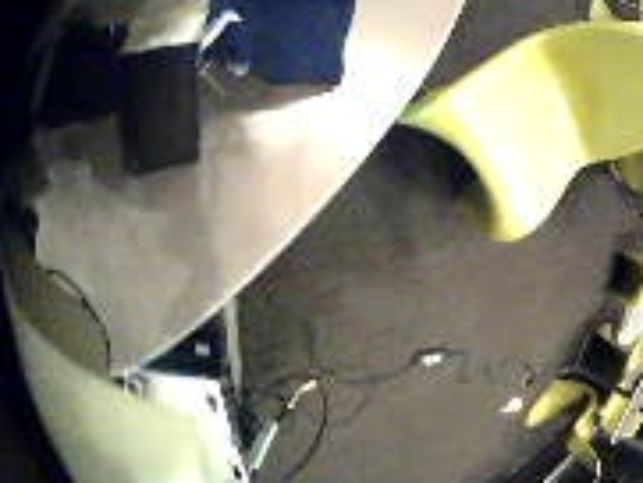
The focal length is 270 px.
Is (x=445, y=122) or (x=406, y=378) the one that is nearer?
(x=445, y=122)

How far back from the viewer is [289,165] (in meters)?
0.208

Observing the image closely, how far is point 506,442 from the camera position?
5.215 ft

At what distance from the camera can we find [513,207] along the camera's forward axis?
58.7 centimetres

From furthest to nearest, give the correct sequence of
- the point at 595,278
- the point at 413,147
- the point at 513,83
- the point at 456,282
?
1. the point at 595,278
2. the point at 456,282
3. the point at 413,147
4. the point at 513,83

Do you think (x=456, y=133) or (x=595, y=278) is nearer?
(x=456, y=133)

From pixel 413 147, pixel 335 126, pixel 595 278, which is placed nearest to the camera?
pixel 335 126

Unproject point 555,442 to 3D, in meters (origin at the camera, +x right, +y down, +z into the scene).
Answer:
(2.249, 2.539, 1.857)

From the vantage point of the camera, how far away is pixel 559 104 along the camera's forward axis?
516 mm

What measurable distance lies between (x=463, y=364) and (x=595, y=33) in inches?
62.28

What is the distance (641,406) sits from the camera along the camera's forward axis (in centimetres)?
118.4

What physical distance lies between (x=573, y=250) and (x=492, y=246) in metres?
0.843

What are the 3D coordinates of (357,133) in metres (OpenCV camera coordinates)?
(0.023, -0.084, 0.208)

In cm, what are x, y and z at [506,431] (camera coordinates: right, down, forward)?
(121.8, 160.8, 154.1)

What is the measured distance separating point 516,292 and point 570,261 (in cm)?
58.0

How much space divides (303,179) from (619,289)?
2786 millimetres

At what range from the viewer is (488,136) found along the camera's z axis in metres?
0.518

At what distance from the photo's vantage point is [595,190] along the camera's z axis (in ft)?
3.766

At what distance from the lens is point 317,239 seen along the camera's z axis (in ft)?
3.297

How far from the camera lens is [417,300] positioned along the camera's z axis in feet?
3.672

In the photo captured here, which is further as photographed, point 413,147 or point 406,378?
point 406,378

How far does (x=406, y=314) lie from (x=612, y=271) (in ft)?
7.192

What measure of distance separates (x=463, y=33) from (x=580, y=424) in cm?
273.7
